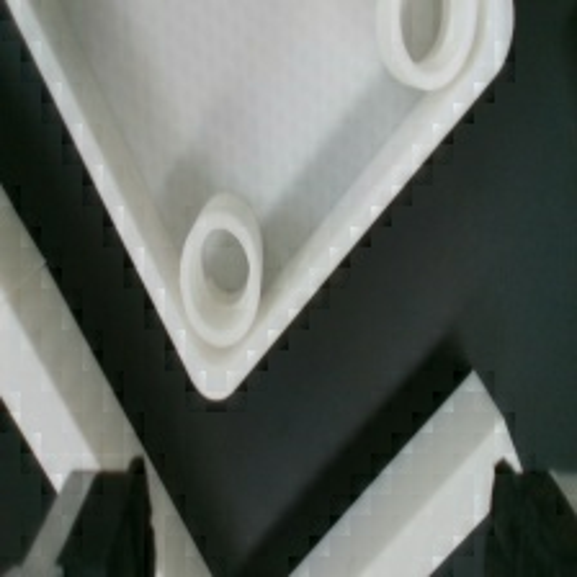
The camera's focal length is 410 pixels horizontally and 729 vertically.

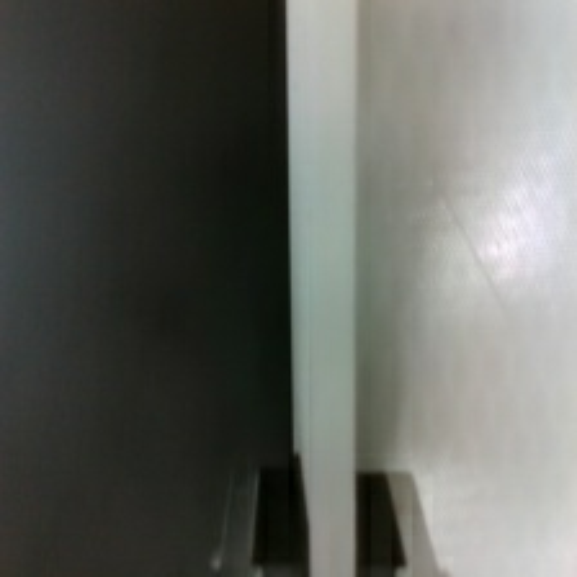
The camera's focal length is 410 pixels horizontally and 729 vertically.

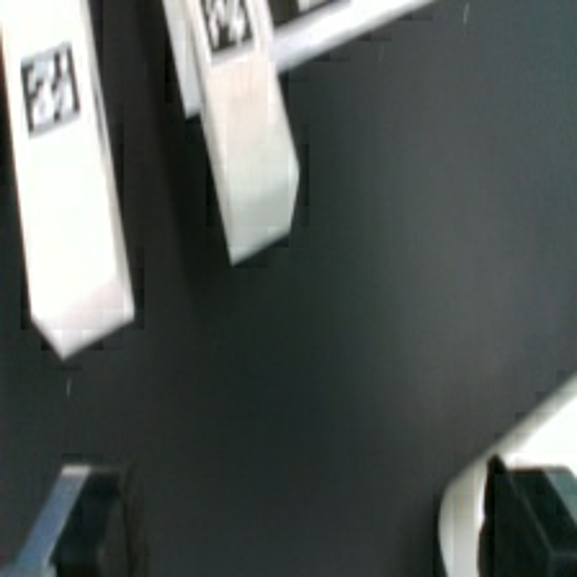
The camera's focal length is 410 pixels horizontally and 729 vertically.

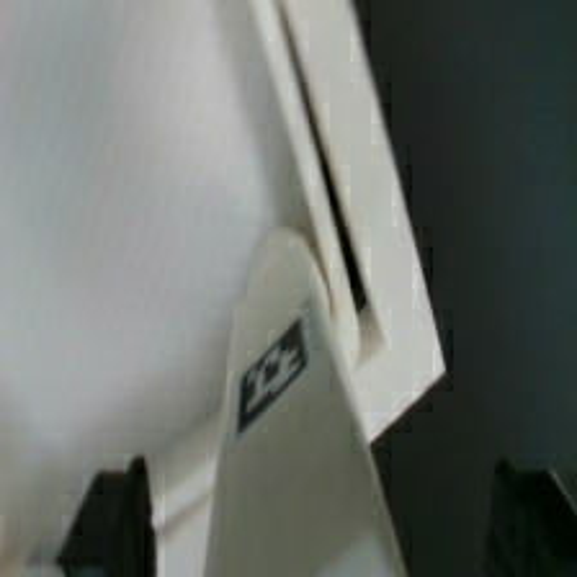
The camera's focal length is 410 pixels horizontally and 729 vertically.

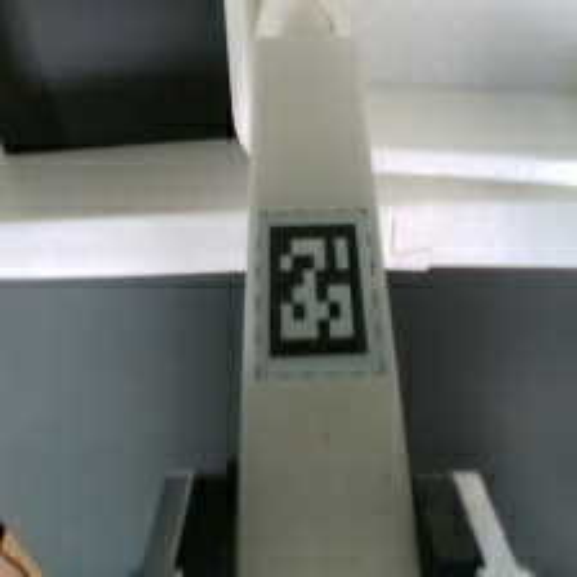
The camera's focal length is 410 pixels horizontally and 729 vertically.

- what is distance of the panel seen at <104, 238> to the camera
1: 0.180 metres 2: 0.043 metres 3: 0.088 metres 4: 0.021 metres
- 1
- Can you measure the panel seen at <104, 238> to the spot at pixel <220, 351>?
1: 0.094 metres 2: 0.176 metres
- 1
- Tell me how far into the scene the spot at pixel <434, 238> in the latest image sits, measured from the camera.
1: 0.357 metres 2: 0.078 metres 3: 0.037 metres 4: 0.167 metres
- 4
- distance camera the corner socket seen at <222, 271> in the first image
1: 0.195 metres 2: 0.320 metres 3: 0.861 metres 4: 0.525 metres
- 1
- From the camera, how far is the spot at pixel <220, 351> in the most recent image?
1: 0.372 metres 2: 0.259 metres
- 2
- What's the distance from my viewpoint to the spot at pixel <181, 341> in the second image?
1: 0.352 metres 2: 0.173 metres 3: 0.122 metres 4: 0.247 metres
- 3
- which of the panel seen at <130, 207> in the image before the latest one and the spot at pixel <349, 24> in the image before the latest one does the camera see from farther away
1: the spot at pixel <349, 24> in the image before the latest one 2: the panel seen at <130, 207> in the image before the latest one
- 2
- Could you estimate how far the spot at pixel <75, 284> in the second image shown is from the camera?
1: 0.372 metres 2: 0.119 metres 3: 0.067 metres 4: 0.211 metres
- 2
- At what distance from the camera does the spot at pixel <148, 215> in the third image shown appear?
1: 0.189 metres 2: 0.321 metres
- 1
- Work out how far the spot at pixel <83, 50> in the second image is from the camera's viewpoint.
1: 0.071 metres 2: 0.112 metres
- 2
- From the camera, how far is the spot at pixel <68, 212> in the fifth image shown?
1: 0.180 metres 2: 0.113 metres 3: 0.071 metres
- 1
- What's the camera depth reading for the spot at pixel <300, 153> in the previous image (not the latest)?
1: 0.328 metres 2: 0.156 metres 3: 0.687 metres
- 2
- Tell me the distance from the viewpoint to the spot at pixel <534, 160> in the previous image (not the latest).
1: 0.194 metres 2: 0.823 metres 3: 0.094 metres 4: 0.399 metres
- 1
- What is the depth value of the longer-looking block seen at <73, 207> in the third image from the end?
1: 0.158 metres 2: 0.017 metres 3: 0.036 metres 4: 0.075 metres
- 1
